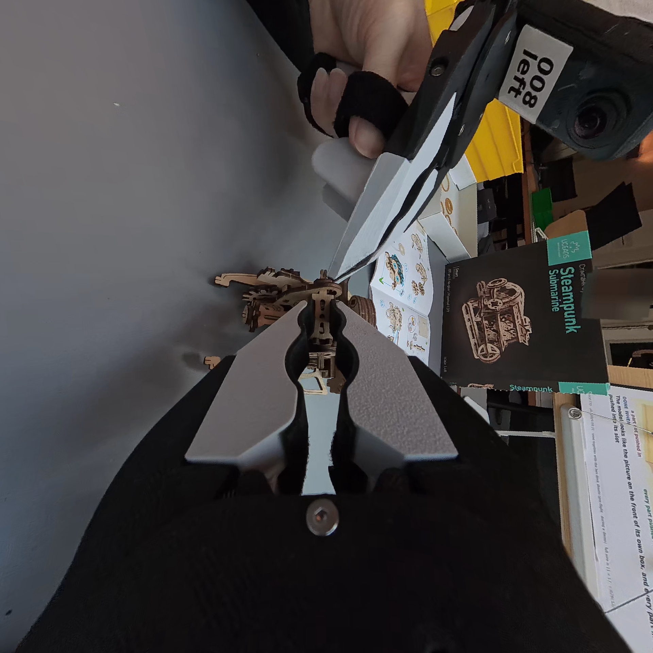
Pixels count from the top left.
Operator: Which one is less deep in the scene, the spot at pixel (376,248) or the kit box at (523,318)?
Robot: Should be the spot at pixel (376,248).
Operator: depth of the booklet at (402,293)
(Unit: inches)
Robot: 12.8 inches or so.
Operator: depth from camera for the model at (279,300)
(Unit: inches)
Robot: 5.8 inches, roughly.
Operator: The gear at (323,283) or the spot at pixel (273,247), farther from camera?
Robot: The farther one is the spot at pixel (273,247).
